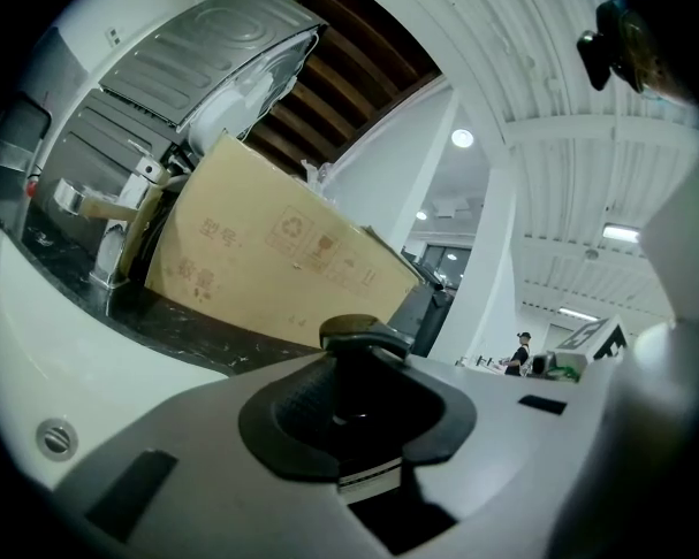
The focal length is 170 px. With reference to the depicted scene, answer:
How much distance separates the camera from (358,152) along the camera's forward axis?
5.101 ft

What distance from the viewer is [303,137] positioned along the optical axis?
1344mm

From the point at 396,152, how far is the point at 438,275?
0.845m

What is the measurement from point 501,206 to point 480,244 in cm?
41.4

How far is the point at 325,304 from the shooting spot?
0.337 meters

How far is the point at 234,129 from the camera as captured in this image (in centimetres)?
49.7

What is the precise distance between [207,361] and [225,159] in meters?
0.273

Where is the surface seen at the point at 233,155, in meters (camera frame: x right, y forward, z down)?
(-0.172, 0.192, -0.179)

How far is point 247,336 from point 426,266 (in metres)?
0.956

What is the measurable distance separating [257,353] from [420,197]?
0.852 m

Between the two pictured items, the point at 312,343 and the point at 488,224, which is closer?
the point at 312,343

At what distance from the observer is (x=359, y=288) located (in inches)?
14.18

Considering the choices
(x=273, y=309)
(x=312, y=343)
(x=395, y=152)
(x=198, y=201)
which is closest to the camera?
(x=198, y=201)

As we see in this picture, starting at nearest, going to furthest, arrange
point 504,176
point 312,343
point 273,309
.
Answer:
1. point 273,309
2. point 312,343
3. point 504,176

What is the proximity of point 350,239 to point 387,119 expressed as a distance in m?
1.711

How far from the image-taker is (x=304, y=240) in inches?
10.89

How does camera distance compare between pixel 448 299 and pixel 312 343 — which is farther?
pixel 448 299

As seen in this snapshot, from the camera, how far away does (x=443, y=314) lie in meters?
1.349

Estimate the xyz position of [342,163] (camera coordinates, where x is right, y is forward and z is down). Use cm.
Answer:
(-8.3, 172.7, -130.5)

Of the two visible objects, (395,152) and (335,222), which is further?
(395,152)

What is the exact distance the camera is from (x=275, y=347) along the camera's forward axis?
280mm

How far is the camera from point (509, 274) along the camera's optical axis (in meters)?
2.963

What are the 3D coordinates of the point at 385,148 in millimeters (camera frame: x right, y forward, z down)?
(270, 1108, -995)
